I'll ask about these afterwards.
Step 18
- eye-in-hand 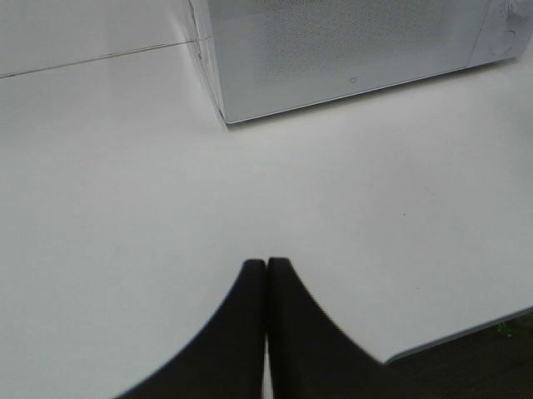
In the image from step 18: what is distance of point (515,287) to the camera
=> The camera is separated from point (515,287) by 0.378 m.
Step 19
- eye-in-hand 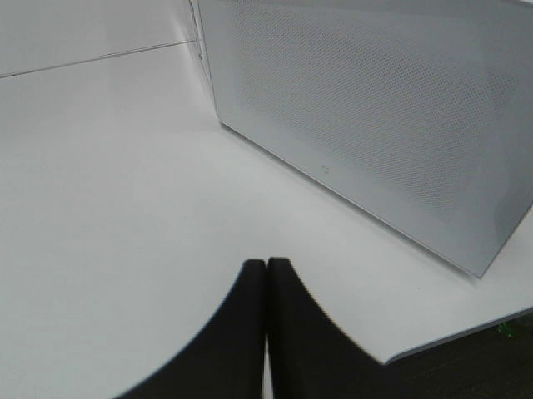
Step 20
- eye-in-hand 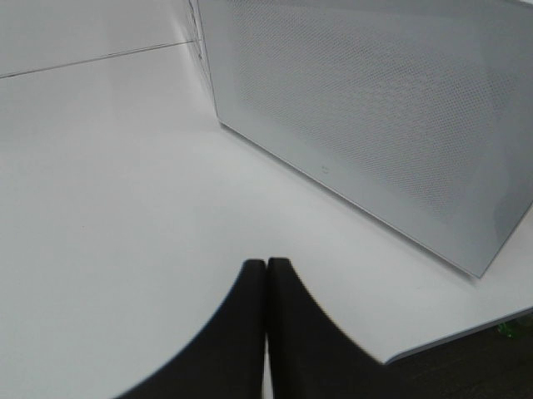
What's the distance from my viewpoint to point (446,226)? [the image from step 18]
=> Point (446,226) is at a depth of 0.423 m.
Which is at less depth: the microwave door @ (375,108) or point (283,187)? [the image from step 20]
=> Between the microwave door @ (375,108) and point (283,187), the one closer to the camera is the microwave door @ (375,108).
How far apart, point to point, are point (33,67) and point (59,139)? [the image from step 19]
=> As the crow flies, point (33,67) to point (59,139) is 0.219 m.
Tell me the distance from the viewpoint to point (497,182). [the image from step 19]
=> From where the picture was taken, point (497,182) is about 0.301 m away.
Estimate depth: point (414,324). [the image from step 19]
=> The estimated depth of point (414,324) from the camera is 0.359 m.
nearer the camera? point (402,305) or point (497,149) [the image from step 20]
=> Weighing point (402,305) against point (497,149) for camera distance, the nearer is point (497,149).
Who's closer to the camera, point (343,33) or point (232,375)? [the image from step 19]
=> From the camera's viewpoint, the closer of point (343,33) and point (232,375) is point (232,375).
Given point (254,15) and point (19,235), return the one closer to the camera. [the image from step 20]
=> Checking point (254,15) against point (19,235), the one with less depth is point (254,15).
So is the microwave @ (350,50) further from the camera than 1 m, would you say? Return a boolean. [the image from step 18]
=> false
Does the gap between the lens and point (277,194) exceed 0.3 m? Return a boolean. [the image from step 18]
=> true
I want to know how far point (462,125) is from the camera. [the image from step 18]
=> From the lens, point (462,125) is about 0.523 m away.
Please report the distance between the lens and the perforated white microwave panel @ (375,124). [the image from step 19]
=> The estimated depth of the perforated white microwave panel @ (375,124) from the camera is 0.355 m.
